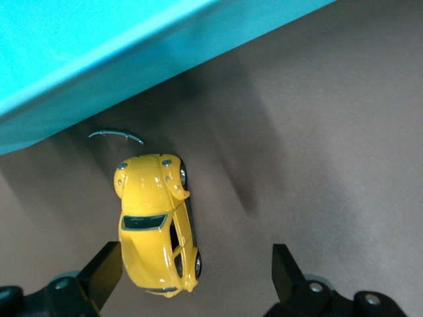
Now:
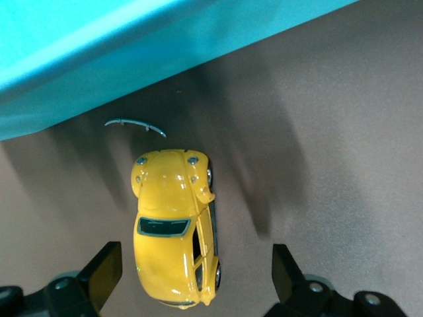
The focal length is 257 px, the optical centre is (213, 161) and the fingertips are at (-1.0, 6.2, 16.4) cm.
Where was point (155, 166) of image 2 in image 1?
[134, 170]
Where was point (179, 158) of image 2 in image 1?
[155, 161]
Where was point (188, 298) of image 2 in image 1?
[170, 285]
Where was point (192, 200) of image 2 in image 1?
[167, 197]
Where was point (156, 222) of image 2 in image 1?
[137, 218]
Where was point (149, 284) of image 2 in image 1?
[134, 275]
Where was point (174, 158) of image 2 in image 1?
[150, 162]
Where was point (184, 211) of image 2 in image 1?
[161, 207]
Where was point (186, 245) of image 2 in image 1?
[164, 236]
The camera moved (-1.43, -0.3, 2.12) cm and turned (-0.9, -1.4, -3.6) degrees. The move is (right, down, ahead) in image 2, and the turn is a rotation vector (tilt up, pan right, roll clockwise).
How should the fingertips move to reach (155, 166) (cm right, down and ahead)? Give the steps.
Same point in image 1: (134, 170)
Lens distortion: small
Corrected for the turn = (134, 170) rotated by (0.9, 1.4, 3.6) degrees = (141, 161)
Shift in x = 141 − 155 = -14 px
Pixels from centre = 141 − 213 = -72 px
Depth = (focal length × move right − pixels from centre × move ahead) ÷ shift = (257 × (-1.43) − (-72) × 2.12) ÷ (-14) = (-367.51 − (-152.64)) ÷ (-14) = -214.87 ÷ (-14) = 15.3 cm
Right of the camera = (x − centre x) × depth ÷ focal length = (155 − 213) × 15.3 ÷ 257 = -3.5 cm
Down from the camera = (y − centre y) × depth ÷ focal length = (166 − 161) × 15.3 ÷ 257 = 0.3 cm
From the fingertips = (right, down, depth) − fingertips = (-3.5, 0.3, 15.3) − (-1.0, 6.2, 16.4) = (-2.5, -5.9, -1.1) cm
Between the fingers? no
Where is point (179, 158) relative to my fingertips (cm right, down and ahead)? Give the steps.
Same point in image 1: (155, 161)
Lens distortion: small
Corrected for the turn = (155, 161) rotated by (0.9, 1.4, 3.6) degrees = (162, 154)
Shift in x = 162 − 179 = -17 px
Pixels from centre = 162 − 213 = -51 px
Depth = (focal length × move right − pixels from centre × move ahead) ÷ shift = (257 × (-1.43) − (-51) × 2.12) ÷ (-17) = (-367.51 − (-108.12)) ÷ (-17) = -259.39 ÷ (-17) = 15.3 cm
Right of the camera = (x − centre x) × depth ÷ focal length = (179 − 213) × 15.3 ÷ 257 = -2.0 cm
Down from the camera = (y − centre y) × depth ÷ focal length = (158 − 161) × 15.3 ÷ 257 = -0.2 cm
From the fingertips = (right, down, depth) − fingertips = (-2.0, -0.2, 15.3) − (-1.0, 6.2, 16.4) = (-1.0, -6.4, -1.1) cm
Between the fingers? no
